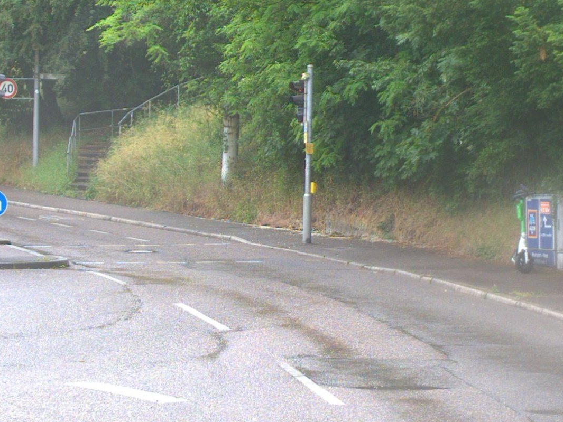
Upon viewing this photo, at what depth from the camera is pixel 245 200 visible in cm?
4105

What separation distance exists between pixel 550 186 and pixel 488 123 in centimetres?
203

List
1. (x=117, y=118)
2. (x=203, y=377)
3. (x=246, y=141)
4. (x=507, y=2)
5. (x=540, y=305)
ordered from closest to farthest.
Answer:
(x=203, y=377)
(x=540, y=305)
(x=507, y=2)
(x=246, y=141)
(x=117, y=118)

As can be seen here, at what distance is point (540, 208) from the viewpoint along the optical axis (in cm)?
2665

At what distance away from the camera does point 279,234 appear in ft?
117

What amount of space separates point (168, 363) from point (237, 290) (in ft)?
26.1

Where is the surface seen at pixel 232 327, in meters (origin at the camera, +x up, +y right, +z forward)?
(-1.22, -0.51, 18.98)

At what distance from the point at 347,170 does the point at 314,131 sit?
1.96 metres

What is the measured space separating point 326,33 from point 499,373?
19591 mm

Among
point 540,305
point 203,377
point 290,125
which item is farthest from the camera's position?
point 290,125

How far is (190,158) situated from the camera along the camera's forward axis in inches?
1744

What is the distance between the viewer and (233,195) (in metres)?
41.5

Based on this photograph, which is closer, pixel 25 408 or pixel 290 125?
pixel 25 408

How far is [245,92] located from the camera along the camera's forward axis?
40130 mm

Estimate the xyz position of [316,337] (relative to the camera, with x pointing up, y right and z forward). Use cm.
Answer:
(-125, 35, 1792)

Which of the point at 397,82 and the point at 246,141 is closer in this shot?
the point at 397,82

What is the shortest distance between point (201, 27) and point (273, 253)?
418 inches

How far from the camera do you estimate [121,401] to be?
13.0m

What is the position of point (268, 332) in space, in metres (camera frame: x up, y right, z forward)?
(-1.23, -0.13, 18.47)

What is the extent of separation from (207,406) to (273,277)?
13646mm

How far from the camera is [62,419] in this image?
11957mm

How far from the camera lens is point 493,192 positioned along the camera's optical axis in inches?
1241

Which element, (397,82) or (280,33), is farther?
(280,33)
